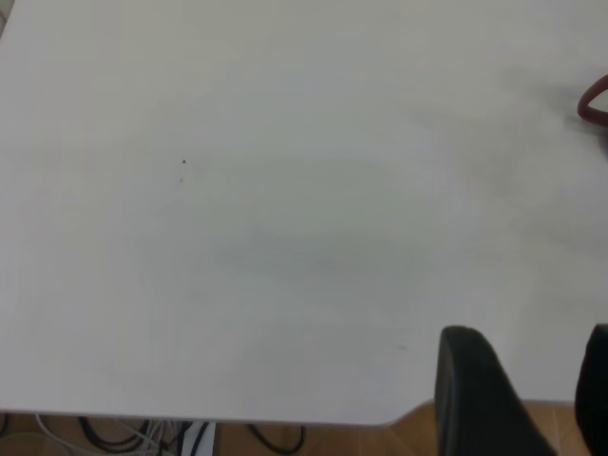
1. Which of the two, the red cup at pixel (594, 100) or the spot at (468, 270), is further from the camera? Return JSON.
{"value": "red cup at pixel (594, 100)"}
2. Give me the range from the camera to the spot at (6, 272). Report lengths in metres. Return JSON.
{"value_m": 0.508}
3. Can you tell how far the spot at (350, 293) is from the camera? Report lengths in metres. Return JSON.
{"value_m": 0.497}
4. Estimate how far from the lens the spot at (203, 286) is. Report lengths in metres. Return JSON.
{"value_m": 0.500}
